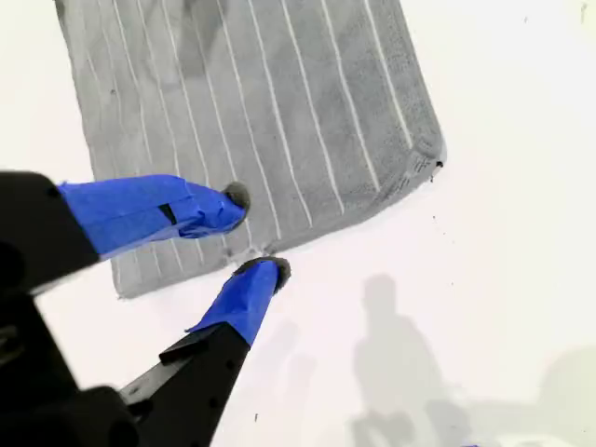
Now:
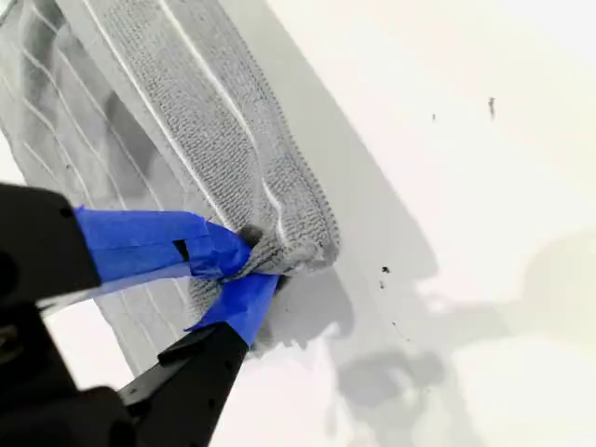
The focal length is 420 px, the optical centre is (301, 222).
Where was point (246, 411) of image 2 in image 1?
[269, 323]
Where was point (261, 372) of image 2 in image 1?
[294, 284]
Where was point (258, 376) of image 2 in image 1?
[290, 288]
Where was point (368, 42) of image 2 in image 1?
out of view
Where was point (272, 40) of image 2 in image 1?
out of view
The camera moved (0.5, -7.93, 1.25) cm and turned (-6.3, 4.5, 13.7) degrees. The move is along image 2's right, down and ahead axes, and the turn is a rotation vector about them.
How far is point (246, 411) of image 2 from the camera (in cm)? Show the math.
Same point in image 1: (269, 323)
Lens distortion: small
With the camera's turn undone = (269, 323) rotated by (6.3, -4.5, -13.7) degrees = (256, 285)
Shift in y = 285 - 411 = -126 px
Pixels from centre = 285 - 222 = 63 px
Depth = (focal length × move down - pixels from centre × move ahead) / shift = (420 × (-7.93) - 63 × 1.25) / (-126) = (-3330.6 - 78.75) / (-126) = -3409.35 / (-126) = 27.1 cm
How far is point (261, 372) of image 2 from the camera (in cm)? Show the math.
Same point in image 1: (294, 284)
Lens distortion: small
With the camera's turn undone = (294, 284) rotated by (6.3, -4.5, -13.7) degrees = (271, 242)
Shift in y = 242 - 372 = -130 px
Pixels from centre = 242 - 222 = 20 px
Depth = (focal length × move down - pixels from centre × move ahead) / shift = (420 × (-7.93) - 20 × 1.25) / (-130) = (-3330.6 - 25) / (-130) = -3355.6 / (-130) = 25.8 cm
